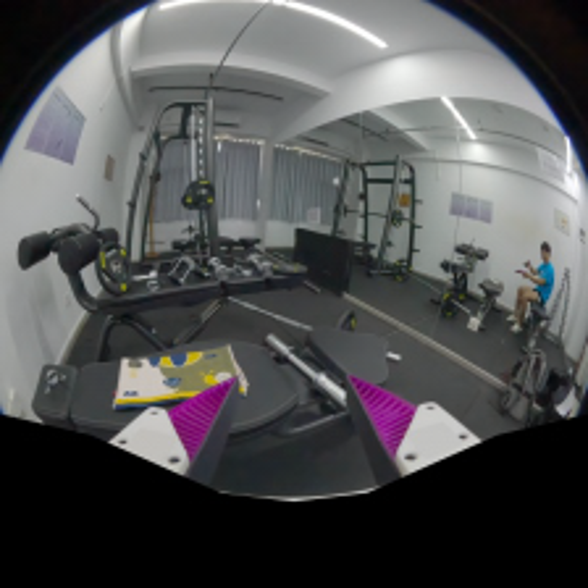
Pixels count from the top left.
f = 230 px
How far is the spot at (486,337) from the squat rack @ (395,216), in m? 2.67 meters
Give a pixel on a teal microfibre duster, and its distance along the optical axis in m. Not in view
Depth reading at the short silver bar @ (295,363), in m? 0.74 meters
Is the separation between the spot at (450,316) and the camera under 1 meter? No
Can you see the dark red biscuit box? No
